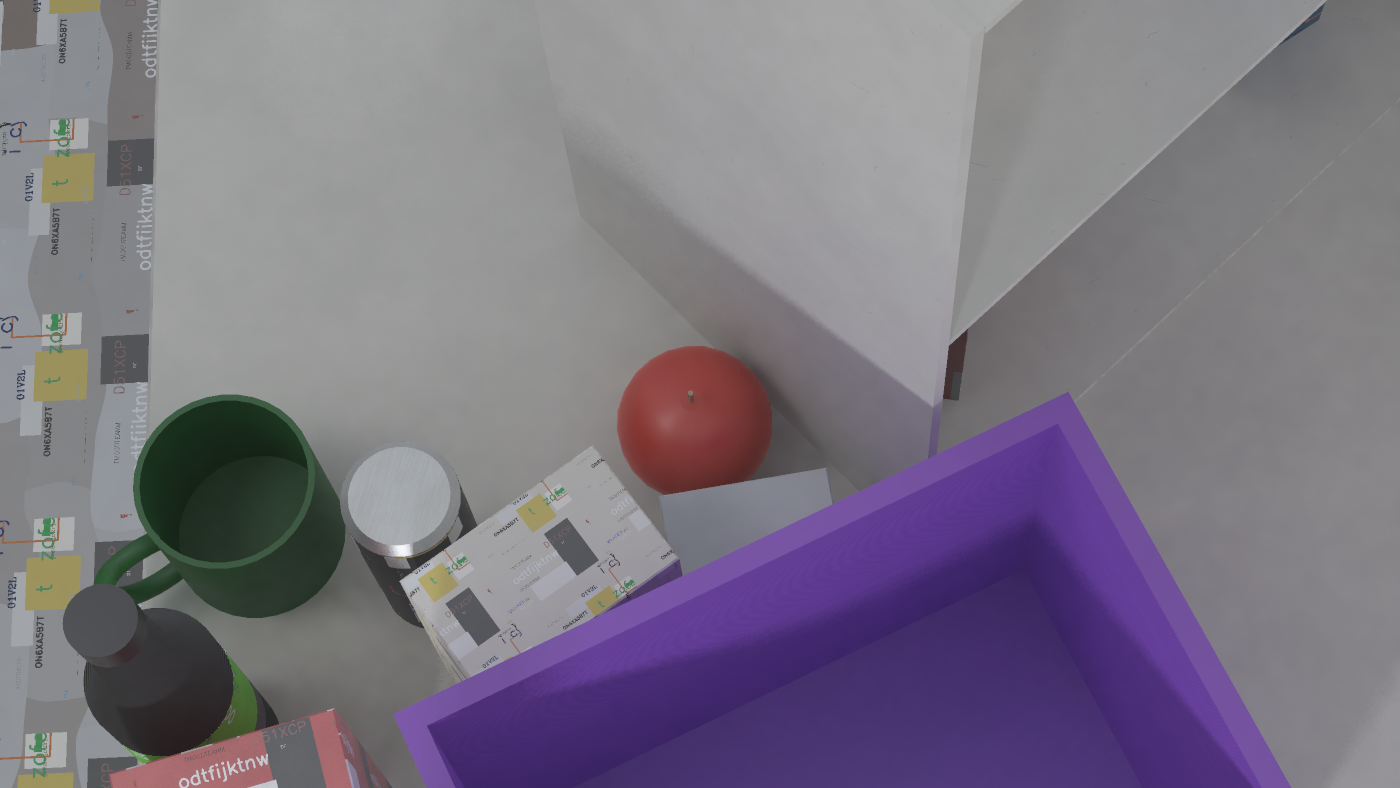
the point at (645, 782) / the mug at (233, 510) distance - 24cm
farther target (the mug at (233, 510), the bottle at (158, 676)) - the mug
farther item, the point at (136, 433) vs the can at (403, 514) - the point at (136, 433)
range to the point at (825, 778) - 132cm
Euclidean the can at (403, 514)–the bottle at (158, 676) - 13cm
